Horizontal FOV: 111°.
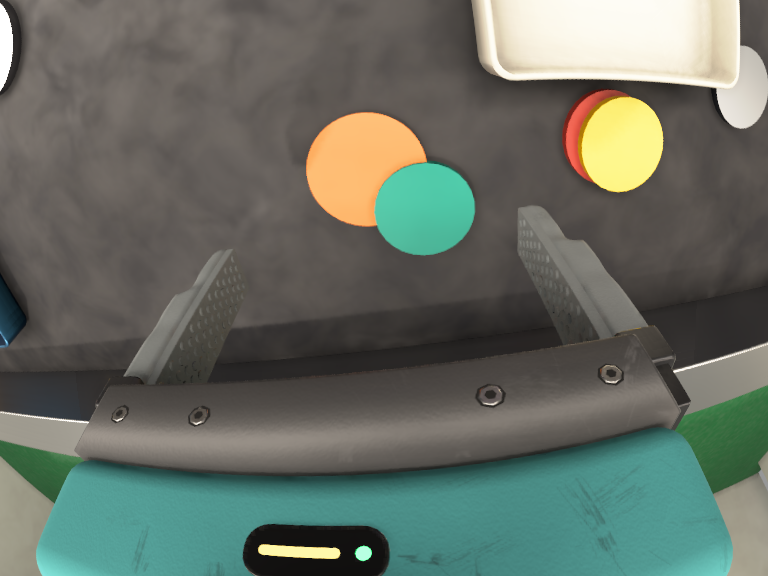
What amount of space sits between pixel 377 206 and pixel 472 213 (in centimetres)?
4.9

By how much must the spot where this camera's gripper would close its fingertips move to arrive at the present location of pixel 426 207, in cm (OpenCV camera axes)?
(2.5, -2.6, 4.7)

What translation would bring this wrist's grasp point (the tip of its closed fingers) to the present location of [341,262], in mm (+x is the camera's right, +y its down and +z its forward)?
(-20, 1, 72)

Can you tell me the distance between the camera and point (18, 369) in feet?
0.98

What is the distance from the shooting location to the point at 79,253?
0.719 ft

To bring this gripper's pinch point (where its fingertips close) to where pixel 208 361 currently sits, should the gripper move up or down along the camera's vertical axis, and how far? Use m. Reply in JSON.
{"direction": "down", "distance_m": 0.040}

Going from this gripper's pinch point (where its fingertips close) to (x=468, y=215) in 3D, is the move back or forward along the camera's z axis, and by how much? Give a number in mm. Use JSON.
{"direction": "forward", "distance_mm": 49}

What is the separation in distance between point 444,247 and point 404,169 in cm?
4.9

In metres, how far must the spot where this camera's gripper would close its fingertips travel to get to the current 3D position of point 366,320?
0.10

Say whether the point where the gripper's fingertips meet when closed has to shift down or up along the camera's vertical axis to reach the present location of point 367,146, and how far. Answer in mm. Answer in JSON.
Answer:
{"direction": "up", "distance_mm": 53}

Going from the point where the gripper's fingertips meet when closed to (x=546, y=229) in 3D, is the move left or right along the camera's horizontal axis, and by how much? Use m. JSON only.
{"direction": "right", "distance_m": 0.057}

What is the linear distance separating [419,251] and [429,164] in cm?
4.9

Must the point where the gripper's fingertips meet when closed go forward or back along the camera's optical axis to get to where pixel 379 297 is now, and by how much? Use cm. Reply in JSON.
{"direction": "forward", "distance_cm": 8.6}

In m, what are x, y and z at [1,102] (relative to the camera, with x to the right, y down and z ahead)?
(-0.248, -0.120, 0.152)

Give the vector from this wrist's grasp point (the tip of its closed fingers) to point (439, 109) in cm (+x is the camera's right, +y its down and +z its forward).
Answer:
(3.0, -6.9, 2.3)

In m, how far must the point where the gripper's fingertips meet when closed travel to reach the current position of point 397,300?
0.09

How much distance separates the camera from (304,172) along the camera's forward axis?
0.19m

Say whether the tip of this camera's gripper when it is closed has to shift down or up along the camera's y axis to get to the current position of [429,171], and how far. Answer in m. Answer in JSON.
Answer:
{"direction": "up", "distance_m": 0.042}

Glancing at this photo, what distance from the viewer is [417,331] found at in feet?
0.83

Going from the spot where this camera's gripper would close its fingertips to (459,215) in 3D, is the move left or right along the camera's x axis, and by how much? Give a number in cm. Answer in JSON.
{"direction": "right", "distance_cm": 4.3}
